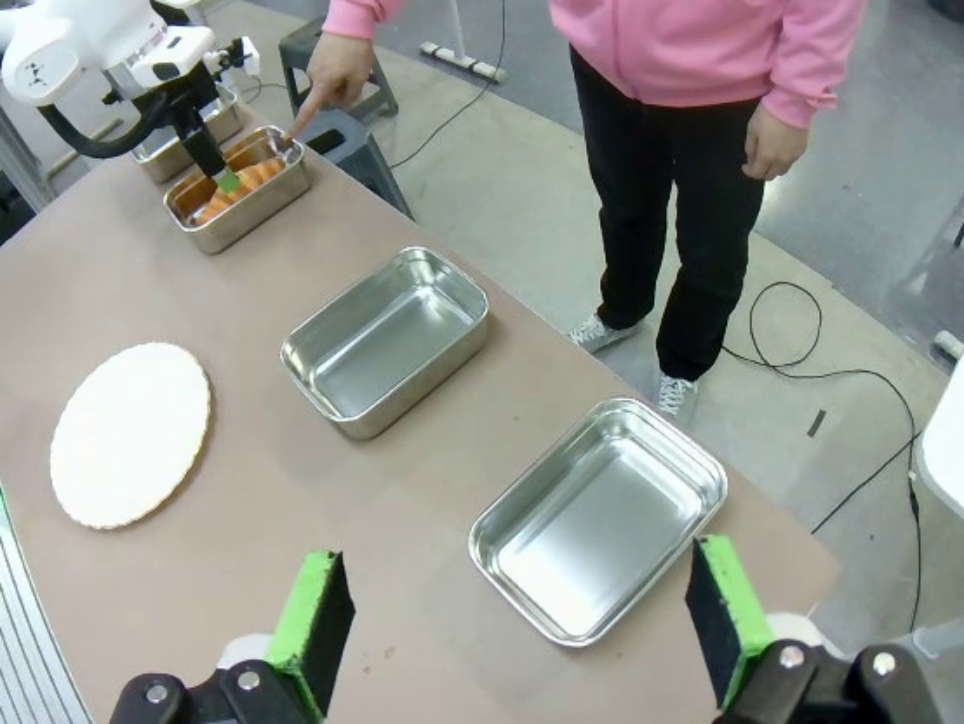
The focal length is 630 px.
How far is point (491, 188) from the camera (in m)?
2.066
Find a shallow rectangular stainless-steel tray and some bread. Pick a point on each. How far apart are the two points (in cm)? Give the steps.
Shallow rectangular stainless-steel tray: pixel (592, 526), depth: about 50.7 cm
Bread: pixel (254, 174), depth: about 76.0 cm
Offset in the image plane: about 55.7 cm
Depth offset = 76.0 - 50.7 = 25.3 cm
Distance = sqrt(offset in the image plane^2 + depth offset^2) = sqrt(55.7^2 + 25.3^2) = 61.2 cm
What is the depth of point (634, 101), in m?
0.932
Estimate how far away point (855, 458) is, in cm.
137.4
